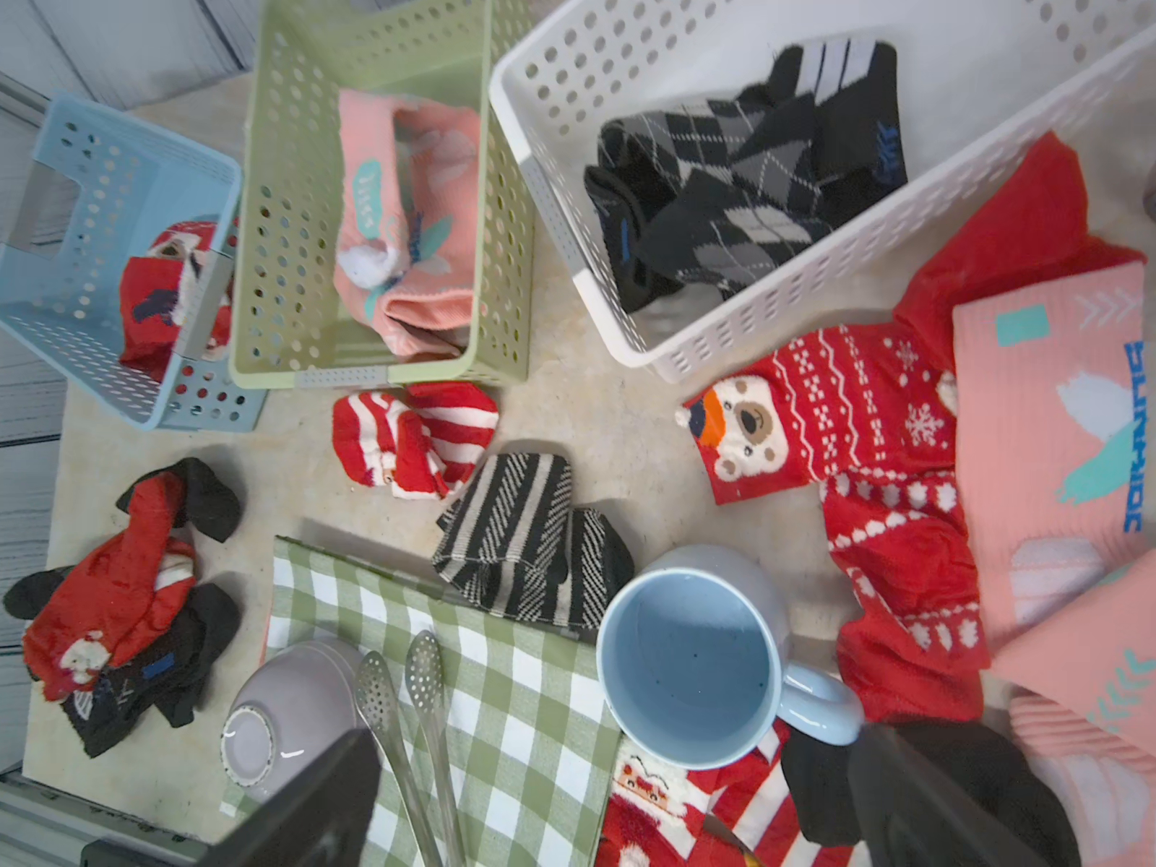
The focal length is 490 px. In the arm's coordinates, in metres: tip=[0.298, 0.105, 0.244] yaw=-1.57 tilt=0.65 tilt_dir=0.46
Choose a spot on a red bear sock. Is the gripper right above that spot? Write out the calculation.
Red bear sock: pixel (774, 428)
Where the gripper would land: (733, 590)
Gap right in the image ~ 0.025 m
Gap up in the image ~ 0.092 m
Image right, in the arm's axes = (cos(yaw), sin(yaw)) = (cos(-1.57), sin(-1.57)) = (0.001, -1.000)
Image up, in the arm's axes = (-sin(yaw), cos(yaw)) = (1.000, 0.001)
Move = gap right * image right + gap up * image up = 0.025 * (0.001, -1.000) + 0.092 * (1.000, 0.001) = (0.092, -0.025) m
New position = tip + move = (0.298, 0.105) + (0.092, -0.025) = (0.390, 0.080) m
Length of the move = sqrt(0.092**2 + (-0.025)**2) = 0.095 m
Lined up (within 0.02 m)? 0.095 >= 0.02, so no
